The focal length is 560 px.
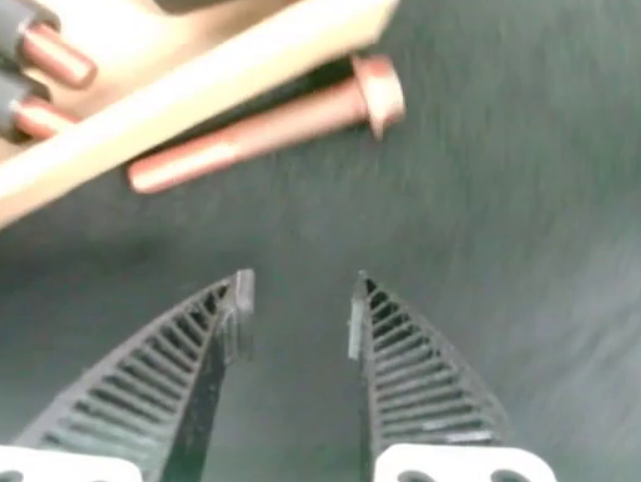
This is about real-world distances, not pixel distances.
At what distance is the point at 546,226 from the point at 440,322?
3.8cm

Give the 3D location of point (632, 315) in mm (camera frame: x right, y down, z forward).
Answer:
(83, 20, 155)

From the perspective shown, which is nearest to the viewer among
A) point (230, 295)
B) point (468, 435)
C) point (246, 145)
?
point (468, 435)

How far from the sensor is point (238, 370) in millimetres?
157

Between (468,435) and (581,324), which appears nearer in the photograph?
(468,435)

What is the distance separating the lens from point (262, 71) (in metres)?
0.12

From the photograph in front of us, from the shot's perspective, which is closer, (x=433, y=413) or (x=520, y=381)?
(x=433, y=413)

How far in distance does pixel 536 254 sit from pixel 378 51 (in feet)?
0.22

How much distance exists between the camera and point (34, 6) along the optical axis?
142mm

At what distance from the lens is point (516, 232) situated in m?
0.15

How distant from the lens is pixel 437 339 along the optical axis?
0.352ft

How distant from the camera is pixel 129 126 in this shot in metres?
0.12

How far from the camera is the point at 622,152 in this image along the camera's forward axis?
150 mm

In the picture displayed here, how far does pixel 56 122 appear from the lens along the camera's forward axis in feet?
0.46

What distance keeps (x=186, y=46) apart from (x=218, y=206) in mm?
44

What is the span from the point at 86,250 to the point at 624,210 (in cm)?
14.5

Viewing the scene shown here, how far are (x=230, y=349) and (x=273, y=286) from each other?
0.113 ft

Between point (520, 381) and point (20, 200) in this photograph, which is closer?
point (20, 200)

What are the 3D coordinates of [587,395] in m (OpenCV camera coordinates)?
(0.072, 0.041, 0.158)

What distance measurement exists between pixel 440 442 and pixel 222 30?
4.55 inches

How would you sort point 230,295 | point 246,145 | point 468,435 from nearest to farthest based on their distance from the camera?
point 468,435, point 230,295, point 246,145

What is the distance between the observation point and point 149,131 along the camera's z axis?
0.13 m

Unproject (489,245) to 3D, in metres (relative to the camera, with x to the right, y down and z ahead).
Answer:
(0.045, 0.001, 0.153)
